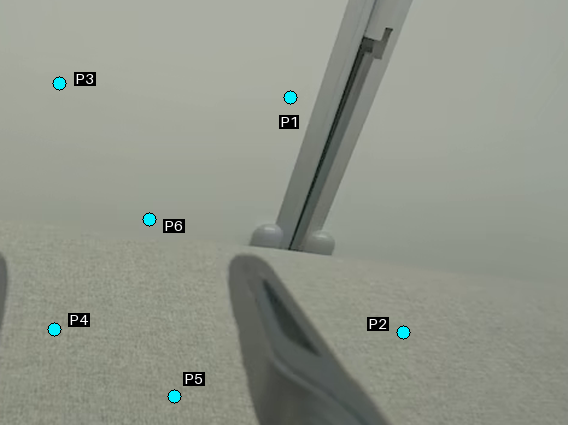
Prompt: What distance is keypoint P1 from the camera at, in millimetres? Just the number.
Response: 723

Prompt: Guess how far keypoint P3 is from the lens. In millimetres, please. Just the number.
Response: 647

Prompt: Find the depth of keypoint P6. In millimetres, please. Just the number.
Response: 750

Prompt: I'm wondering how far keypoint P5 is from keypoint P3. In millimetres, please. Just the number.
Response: 481

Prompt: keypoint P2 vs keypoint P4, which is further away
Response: keypoint P2

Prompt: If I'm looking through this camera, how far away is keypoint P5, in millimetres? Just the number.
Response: 287

